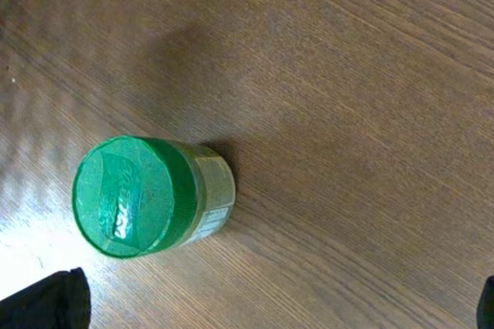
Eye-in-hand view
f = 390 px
* **the green ribbed lid at x=134, y=180 fingertip range (m):** 0.135
